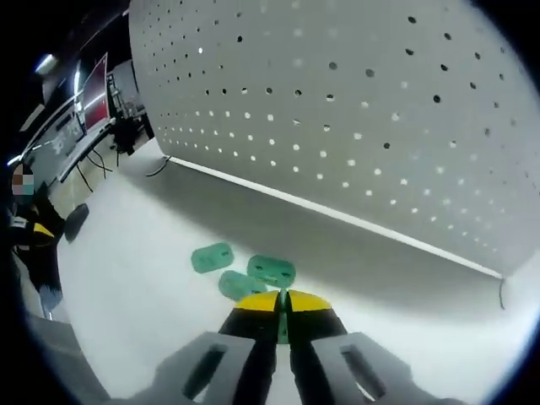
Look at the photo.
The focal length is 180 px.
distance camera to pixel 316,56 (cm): 9.0
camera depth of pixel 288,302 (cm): 9.5
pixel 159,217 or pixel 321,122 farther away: pixel 159,217
